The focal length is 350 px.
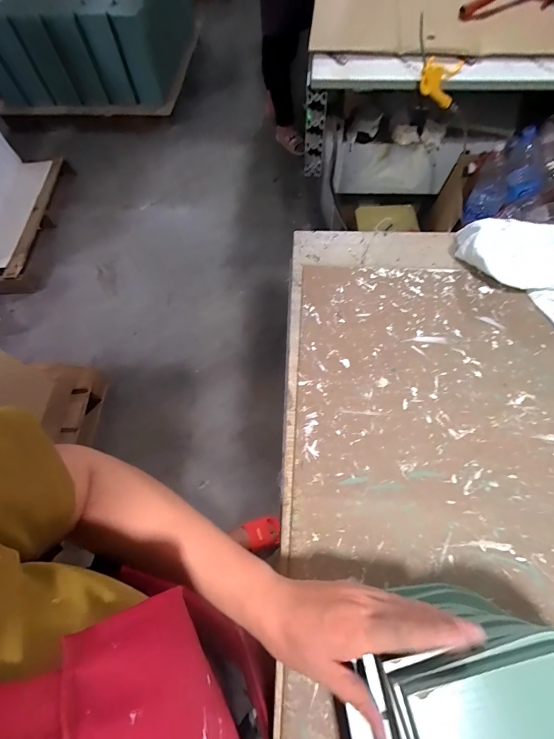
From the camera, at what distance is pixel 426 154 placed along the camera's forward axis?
127.3cm

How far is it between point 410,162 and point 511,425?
4.096 ft

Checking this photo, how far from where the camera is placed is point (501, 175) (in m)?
1.164

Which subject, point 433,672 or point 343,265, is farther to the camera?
point 343,265

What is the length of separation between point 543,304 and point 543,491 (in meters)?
0.262

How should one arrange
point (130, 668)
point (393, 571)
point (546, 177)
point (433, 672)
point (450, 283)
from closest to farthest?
point (130, 668) < point (433, 672) < point (393, 571) < point (450, 283) < point (546, 177)

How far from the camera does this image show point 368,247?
0.562 metres

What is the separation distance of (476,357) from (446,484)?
0.181 meters

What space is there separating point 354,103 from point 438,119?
0.289 m

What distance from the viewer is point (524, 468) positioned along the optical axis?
0.407 m

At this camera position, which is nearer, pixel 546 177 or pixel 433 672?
pixel 433 672

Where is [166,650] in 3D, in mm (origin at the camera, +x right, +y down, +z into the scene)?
(-58, 147, 182)

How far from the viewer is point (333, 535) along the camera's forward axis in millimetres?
382

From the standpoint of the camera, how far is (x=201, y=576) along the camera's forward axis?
11.38 inches

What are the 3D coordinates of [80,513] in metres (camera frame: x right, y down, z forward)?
(-0.159, 0.117, 0.281)

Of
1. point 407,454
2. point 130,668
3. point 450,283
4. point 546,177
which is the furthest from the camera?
point 546,177

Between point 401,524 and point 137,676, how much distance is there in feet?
0.991

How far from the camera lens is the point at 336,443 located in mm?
427

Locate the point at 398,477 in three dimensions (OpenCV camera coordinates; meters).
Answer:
(0.142, 0.126, 0.406)

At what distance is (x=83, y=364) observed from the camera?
1616 millimetres

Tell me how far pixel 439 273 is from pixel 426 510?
0.345 m

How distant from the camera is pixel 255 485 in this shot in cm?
131.2
